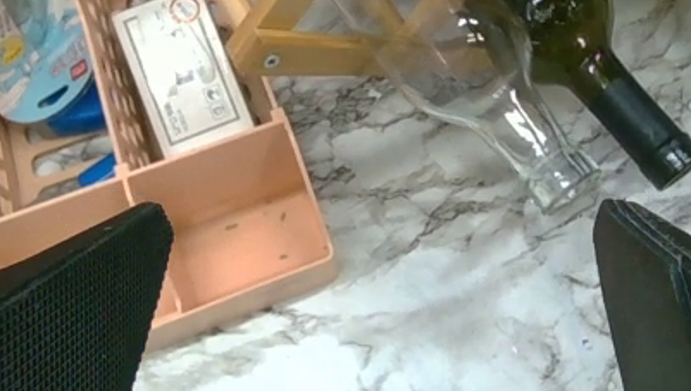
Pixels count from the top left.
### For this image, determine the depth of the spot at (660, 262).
109 mm

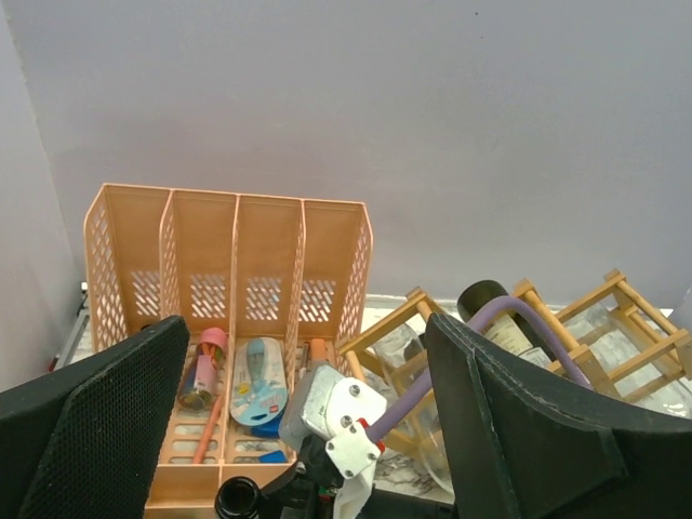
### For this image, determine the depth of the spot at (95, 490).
87 mm

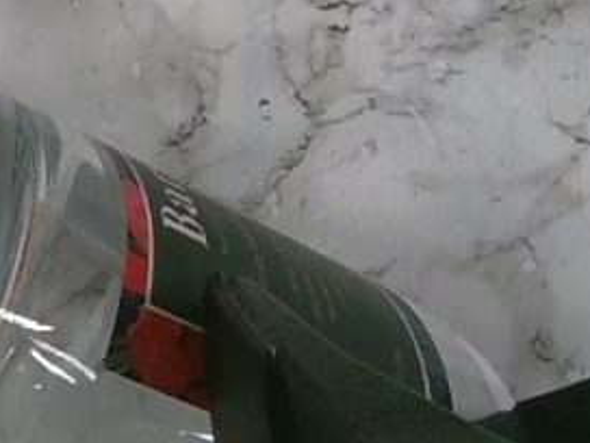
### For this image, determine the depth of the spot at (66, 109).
226 mm

